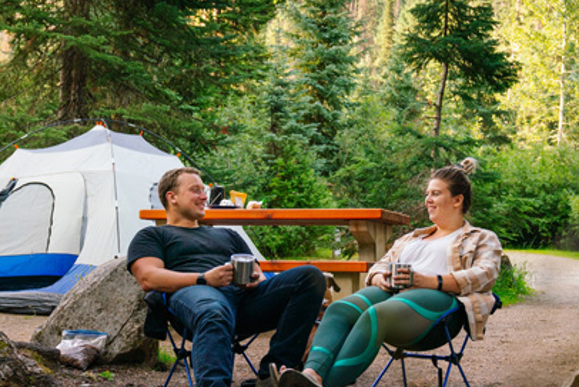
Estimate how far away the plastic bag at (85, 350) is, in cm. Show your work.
Endpoints: (55, 347), (104, 347)
True size ~ 29.1 cm
Apparent size = 104 - 55 = 49 px
Focal length ~ 680 px
Distance from the camera = focal length * true size / apparent size = 680 * 29.1 / 49 = 403.8 cm
